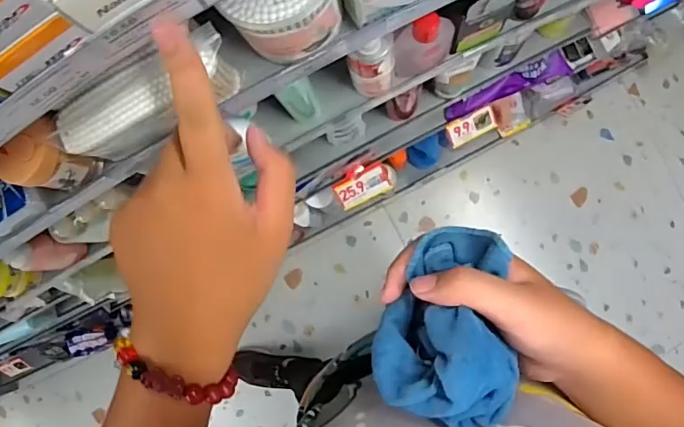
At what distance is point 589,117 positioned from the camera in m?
1.354

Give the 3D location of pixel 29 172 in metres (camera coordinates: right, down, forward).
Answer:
(-0.198, -0.022, 0.303)

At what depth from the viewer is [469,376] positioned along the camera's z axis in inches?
11.14

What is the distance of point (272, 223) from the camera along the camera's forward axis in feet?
0.986

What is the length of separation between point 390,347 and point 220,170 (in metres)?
0.150

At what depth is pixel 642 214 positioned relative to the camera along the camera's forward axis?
4.355ft

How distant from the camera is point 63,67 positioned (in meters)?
0.209

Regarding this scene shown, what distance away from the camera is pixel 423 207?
1386mm

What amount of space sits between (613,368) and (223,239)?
0.244 metres

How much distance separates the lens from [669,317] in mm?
1291

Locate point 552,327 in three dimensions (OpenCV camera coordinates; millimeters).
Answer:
(123, 69, 300)

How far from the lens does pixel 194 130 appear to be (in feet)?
0.816

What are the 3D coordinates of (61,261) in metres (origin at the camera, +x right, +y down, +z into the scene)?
(-0.296, 0.055, 0.520)

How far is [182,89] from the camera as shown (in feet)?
0.786
